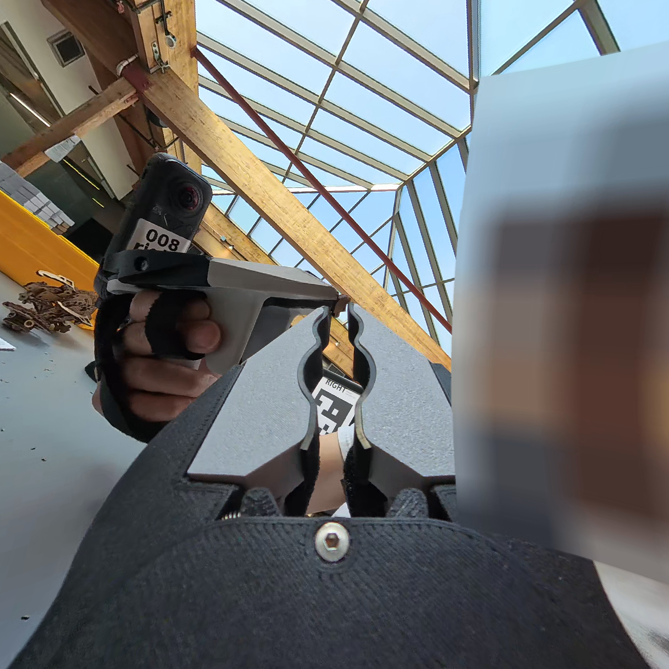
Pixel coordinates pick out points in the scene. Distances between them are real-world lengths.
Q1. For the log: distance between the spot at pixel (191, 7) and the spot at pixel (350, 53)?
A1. about 6.7 feet

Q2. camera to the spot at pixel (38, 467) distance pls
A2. about 0.6 feet

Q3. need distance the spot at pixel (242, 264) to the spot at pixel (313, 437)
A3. about 0.3 feet

